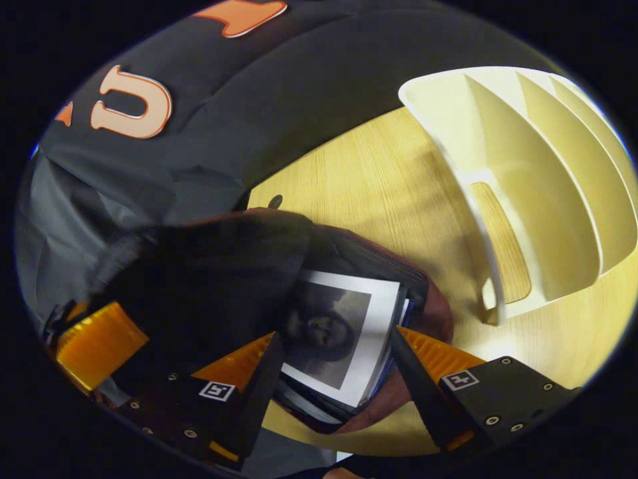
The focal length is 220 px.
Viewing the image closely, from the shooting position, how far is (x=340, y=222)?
374 millimetres

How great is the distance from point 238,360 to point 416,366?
97 millimetres

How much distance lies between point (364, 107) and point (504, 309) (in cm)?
48.8

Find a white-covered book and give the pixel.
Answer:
(345, 332)

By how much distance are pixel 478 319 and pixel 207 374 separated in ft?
0.877

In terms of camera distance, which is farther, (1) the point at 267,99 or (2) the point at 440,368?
(1) the point at 267,99

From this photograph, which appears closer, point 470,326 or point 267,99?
point 470,326

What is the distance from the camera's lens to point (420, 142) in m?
0.327

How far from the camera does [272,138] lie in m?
0.474

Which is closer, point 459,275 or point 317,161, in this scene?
point 459,275

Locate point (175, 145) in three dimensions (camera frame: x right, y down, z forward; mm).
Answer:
(-367, -289, 429)

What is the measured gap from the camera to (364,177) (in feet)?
1.247

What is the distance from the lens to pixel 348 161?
0.425 m

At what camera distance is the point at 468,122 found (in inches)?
7.30

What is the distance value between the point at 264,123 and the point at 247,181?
0.846ft

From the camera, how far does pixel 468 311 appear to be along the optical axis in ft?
0.654

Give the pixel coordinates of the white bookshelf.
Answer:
(531, 199)

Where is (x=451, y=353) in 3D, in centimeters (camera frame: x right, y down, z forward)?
(7.3, 6.8, 8.8)

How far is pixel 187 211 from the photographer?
0.656 meters
